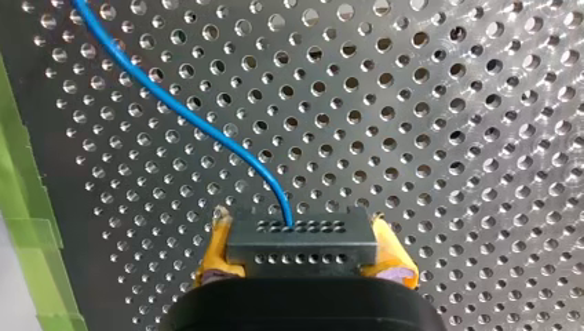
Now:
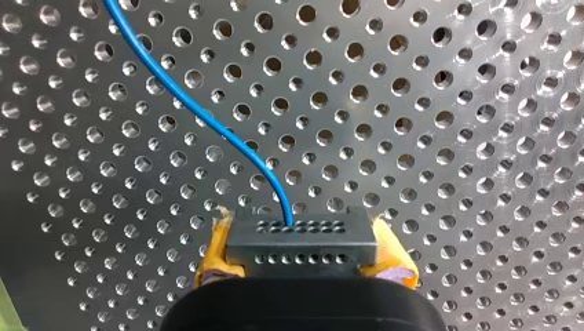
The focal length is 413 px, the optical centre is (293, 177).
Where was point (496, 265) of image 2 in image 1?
[493, 267]
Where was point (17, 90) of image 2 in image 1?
[80, 116]
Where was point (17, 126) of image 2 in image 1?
[79, 145]
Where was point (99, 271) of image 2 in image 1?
[144, 268]
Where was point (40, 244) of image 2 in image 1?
[95, 245]
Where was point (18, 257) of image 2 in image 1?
[76, 256]
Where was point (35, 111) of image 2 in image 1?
[95, 133]
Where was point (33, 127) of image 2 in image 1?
[93, 146]
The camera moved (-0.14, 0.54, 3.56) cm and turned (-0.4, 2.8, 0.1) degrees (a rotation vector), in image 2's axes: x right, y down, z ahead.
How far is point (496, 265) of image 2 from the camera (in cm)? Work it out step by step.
Match in image 1: (493, 267)
Lens distortion: small
With the camera's turn undone = (493, 267) rotated by (0.4, -2.8, -0.1) degrees = (469, 262)
Disparity in x = 469 - 496 = -27 px
Pixels from centre = 469 - 293 = 176 px
Depth = (focal length * move right - pixels from centre * move ahead) / disparity = (413 * (-0.14) - 176 * 3.56) / (-27) = (-57.82 - 626.56) / (-27) = -684.38 / (-27) = 25.3 cm
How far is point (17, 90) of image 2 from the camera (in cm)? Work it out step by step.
Match in image 1: (80, 116)
Lens distortion: small
With the camera's turn undone = (80, 116) rotated by (0.4, -2.8, -0.1) degrees = (53, 112)
Disparity in x = 53 - 17 = 36 px
Pixels from centre = 53 - 293 = -240 px
Depth = (focal length * move right - pixels from centre * move ahead) / disparity = (413 * (-0.14) - (-240) * 3.56) / 36 = (-57.82 - (-854.4)) / 36 = 796.58 / 36 = 22.1 cm
